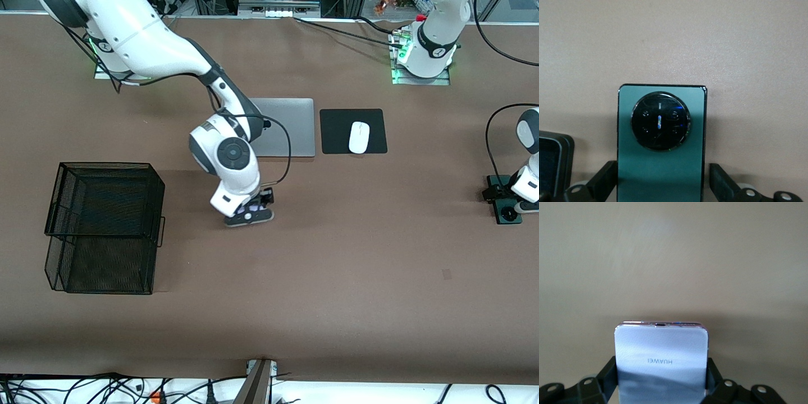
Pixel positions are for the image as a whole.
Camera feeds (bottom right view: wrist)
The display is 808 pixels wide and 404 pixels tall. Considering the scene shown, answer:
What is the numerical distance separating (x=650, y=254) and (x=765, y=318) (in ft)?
0.485

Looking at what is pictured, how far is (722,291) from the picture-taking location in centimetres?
18.2

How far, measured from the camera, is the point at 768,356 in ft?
0.613

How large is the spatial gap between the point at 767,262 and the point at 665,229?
0.118m

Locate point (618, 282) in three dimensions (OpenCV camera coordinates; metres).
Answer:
(-0.064, -0.024, 0.185)

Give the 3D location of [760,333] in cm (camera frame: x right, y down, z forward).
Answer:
(9.8, 3.4, 18.5)

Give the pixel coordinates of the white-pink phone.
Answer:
(660,364)

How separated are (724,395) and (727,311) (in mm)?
104

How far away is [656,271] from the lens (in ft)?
0.600

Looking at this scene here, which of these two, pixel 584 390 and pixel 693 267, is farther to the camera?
pixel 693 267

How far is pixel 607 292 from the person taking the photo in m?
0.187

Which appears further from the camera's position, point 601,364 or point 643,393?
point 601,364

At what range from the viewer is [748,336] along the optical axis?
0.610 feet

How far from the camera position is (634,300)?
0.186 m

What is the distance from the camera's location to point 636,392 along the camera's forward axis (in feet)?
0.438

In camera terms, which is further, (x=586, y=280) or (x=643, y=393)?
(x=586, y=280)

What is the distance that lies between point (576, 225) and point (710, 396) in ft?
0.693

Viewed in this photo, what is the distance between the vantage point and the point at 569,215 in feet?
0.592
